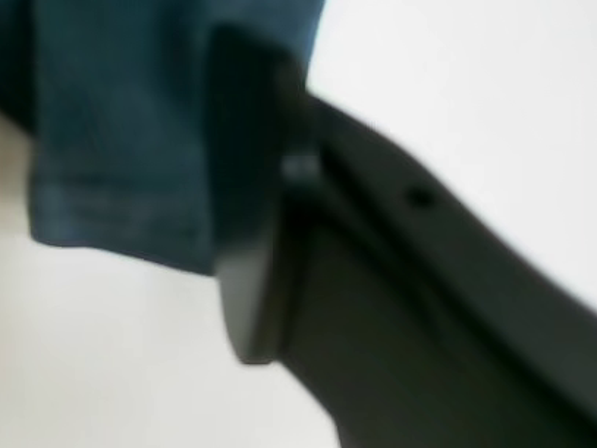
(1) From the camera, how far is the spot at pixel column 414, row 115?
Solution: Looks like 190 millimetres.
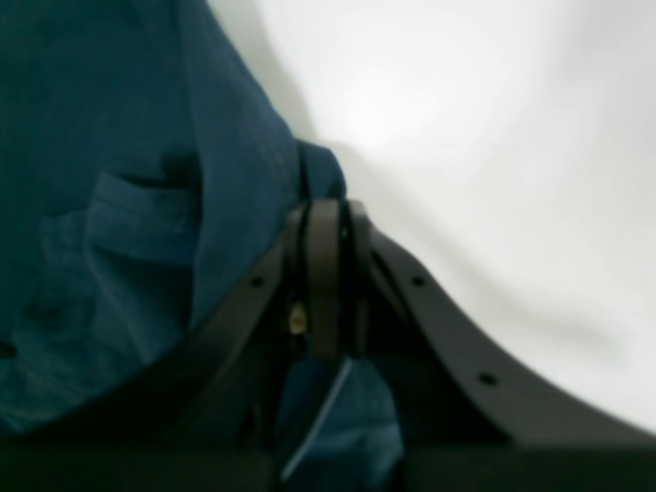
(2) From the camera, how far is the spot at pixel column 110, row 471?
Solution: Looks like 37 millimetres.
